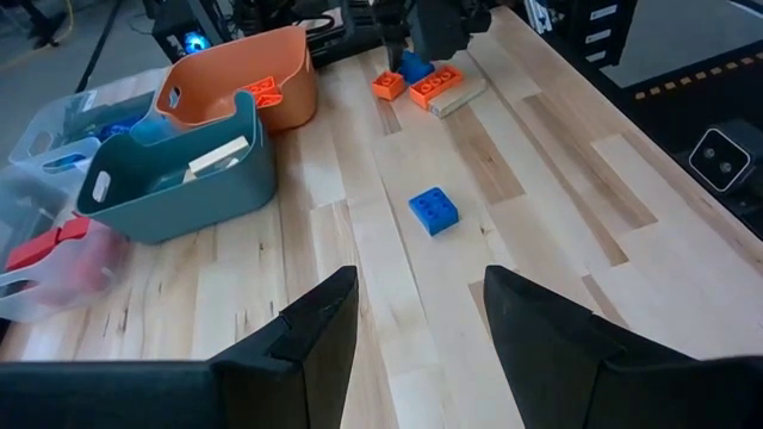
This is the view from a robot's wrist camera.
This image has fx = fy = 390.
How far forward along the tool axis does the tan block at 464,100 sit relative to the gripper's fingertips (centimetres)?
41.8 cm.

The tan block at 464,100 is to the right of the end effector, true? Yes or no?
Yes.

